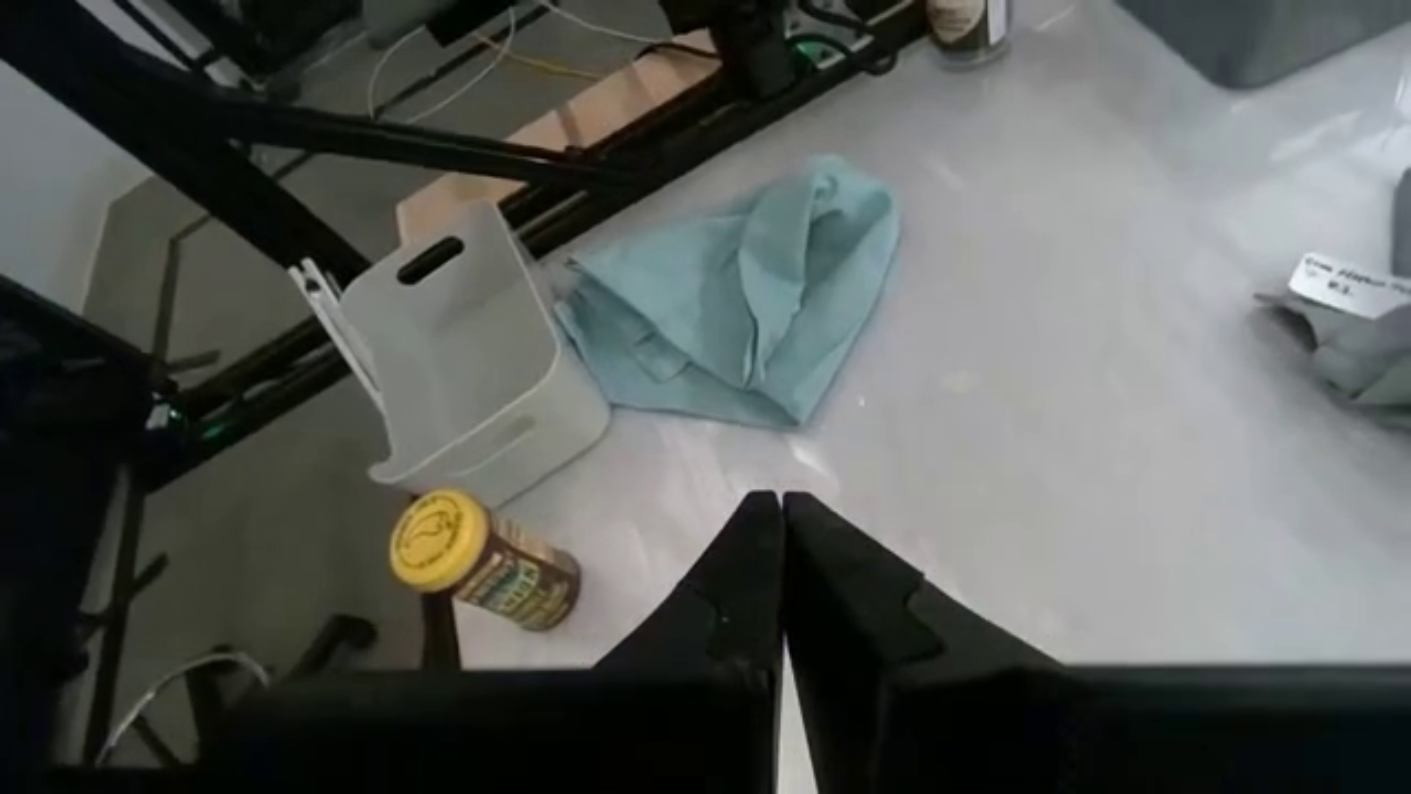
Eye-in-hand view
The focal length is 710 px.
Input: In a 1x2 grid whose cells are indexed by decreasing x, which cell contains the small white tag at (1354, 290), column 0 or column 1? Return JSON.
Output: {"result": "column 0"}
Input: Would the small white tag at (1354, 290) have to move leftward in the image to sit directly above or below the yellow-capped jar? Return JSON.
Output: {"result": "yes"}
